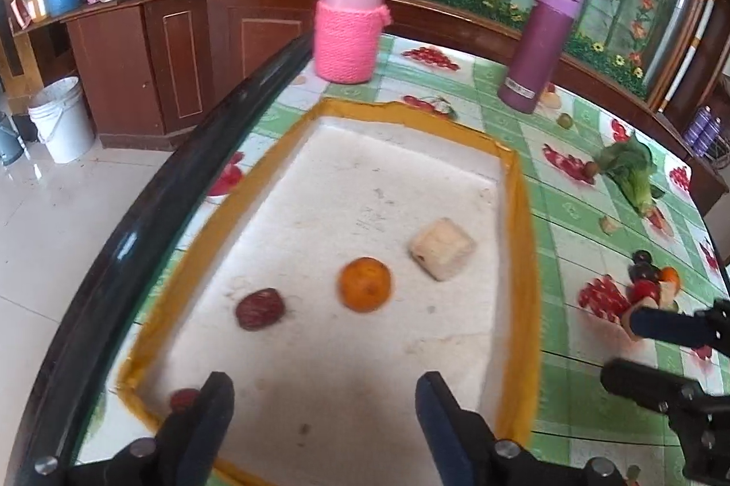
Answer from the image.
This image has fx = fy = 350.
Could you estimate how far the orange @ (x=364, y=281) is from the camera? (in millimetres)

The distance between the lens and the orange @ (x=364, y=281) is 194 mm.

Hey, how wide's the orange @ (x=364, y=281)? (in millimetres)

The orange @ (x=364, y=281) is approximately 31 mm in width.

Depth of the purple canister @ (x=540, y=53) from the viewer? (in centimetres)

Along the camera's viewing axis, the purple canister @ (x=540, y=53) is 32.4 cm out.

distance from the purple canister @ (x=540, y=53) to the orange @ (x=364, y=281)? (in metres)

In the real scene, the purple canister @ (x=540, y=53) and the orange @ (x=364, y=281) are separated by 0.425 m, point to point.

